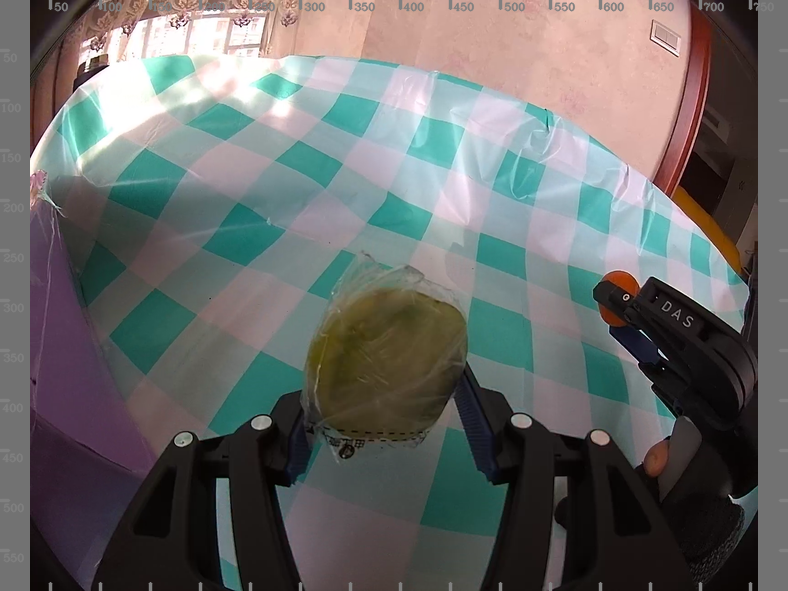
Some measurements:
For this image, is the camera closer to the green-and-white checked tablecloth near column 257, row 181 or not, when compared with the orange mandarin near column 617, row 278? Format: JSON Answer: {"value": false}
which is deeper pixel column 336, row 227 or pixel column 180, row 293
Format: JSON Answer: {"value": "pixel column 336, row 227"}
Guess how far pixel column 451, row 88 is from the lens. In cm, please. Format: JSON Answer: {"value_cm": 26.8}
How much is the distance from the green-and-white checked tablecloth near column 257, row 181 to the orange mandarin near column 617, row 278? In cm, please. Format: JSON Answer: {"value_cm": 31.0}
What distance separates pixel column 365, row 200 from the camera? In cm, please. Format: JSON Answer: {"value_cm": 27.5}
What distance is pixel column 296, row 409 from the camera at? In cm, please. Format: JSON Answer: {"value_cm": 8.2}
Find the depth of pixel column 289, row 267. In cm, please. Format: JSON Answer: {"value_cm": 21.0}
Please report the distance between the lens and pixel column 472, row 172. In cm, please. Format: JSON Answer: {"value_cm": 29.9}
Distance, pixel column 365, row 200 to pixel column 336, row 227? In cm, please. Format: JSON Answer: {"value_cm": 4.5}
